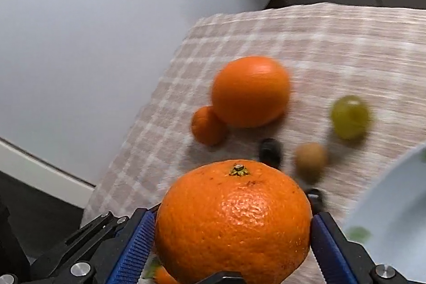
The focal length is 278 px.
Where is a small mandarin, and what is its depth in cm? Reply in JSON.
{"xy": [208, 125], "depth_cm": 27.0}
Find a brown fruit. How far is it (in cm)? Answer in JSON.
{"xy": [311, 157], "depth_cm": 19.7}
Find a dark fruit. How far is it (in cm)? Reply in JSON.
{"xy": [269, 148], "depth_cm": 22.2}
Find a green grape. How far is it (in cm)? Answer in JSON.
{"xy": [350, 117], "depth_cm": 18.6}
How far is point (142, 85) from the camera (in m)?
0.445
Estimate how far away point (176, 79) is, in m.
0.397
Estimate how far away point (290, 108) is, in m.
0.254
